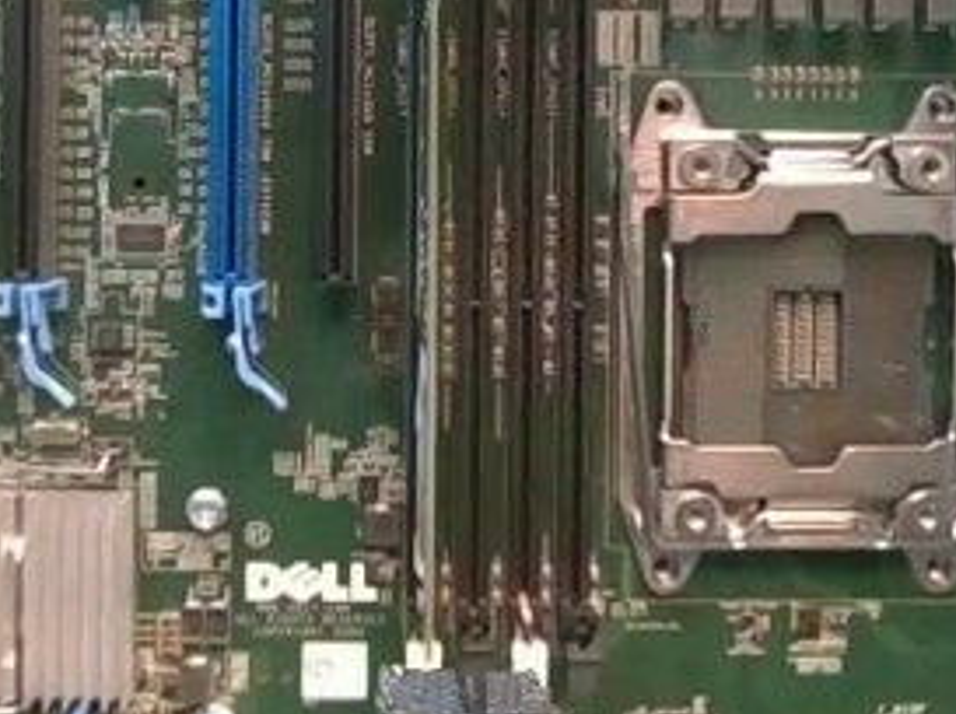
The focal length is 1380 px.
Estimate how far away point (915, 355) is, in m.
0.282
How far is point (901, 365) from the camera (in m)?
0.282
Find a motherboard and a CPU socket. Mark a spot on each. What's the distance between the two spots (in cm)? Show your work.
Motherboard: pixel (502, 138), depth ≈ 28.2 cm
CPU socket: pixel (800, 411), depth ≈ 28.1 cm
Gap across the image ≈ 8.2 cm
Depth gap = 28.2 − 28.1 = 0.1 cm
Straight-line distance = √(gap across the image² + depth gap²) = √(8.2² + 0.1²) = 8.2 cm
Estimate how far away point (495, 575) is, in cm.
27.9
